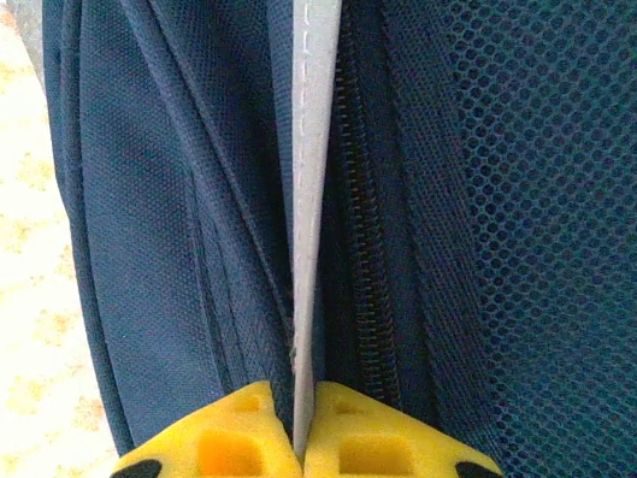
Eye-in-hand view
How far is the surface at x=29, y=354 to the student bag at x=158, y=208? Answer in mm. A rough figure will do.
650mm.
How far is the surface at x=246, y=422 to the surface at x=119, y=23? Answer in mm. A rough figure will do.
99mm.
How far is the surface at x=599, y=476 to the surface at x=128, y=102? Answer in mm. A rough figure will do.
136mm.
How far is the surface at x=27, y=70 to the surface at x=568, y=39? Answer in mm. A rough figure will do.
760mm.
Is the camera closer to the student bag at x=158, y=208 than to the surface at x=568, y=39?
No.
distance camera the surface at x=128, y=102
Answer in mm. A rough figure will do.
117mm.
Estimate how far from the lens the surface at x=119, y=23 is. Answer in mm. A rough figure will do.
114mm.
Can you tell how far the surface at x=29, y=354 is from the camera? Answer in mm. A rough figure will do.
634mm.
